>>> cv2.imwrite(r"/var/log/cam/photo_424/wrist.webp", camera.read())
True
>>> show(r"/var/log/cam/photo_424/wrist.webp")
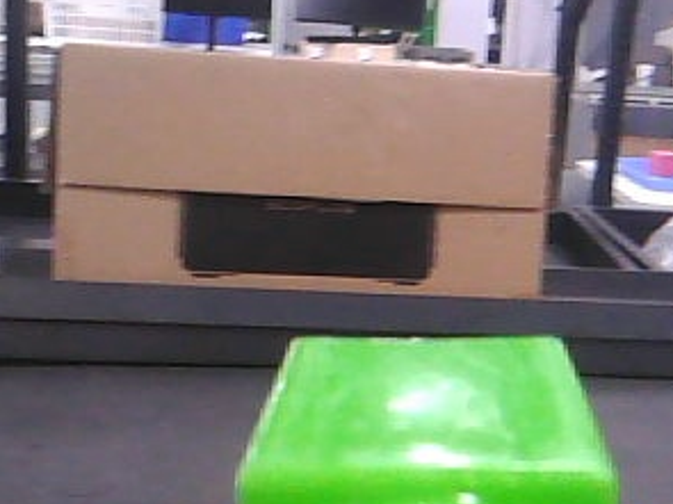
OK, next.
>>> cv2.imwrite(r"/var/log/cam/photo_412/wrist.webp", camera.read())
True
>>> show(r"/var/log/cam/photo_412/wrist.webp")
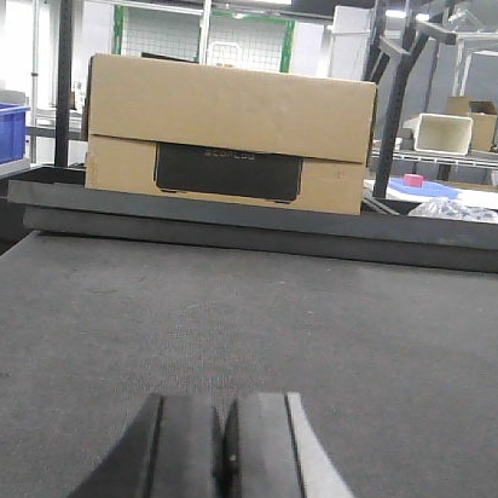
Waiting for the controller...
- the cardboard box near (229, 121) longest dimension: 45.2 cm
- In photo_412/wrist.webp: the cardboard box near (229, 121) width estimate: 20.7 cm
